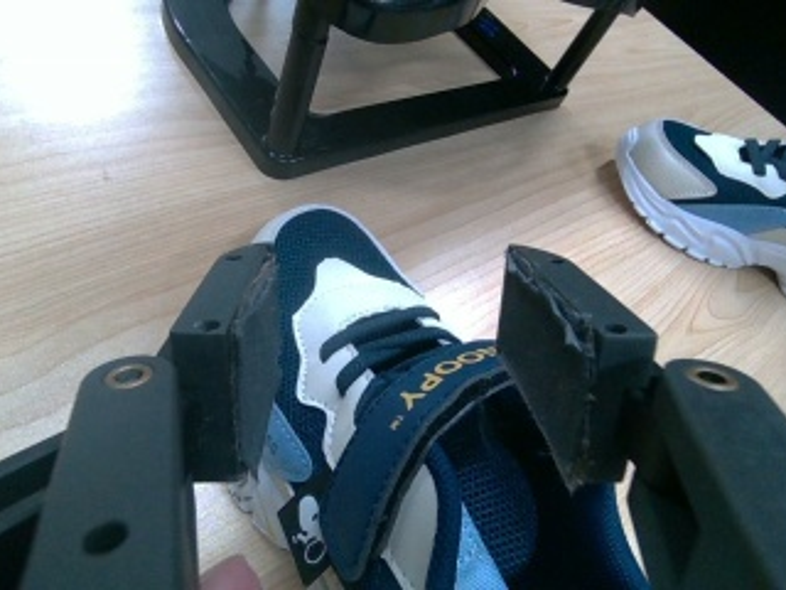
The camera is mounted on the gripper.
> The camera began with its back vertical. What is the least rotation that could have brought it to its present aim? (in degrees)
50
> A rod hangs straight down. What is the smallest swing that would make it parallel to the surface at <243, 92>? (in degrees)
89
